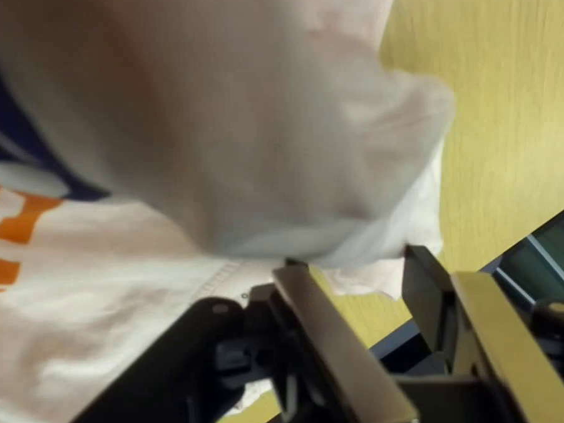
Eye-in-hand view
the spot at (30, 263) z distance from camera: 14 cm
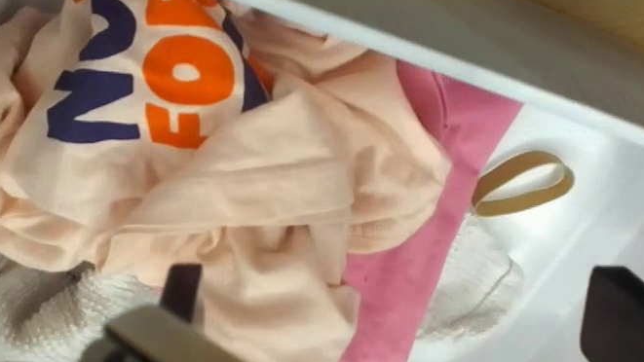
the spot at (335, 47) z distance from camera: 28 cm
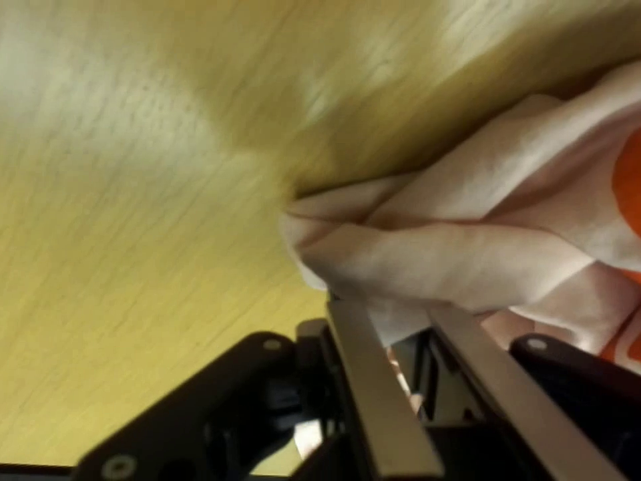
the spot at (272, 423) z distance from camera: 12 cm
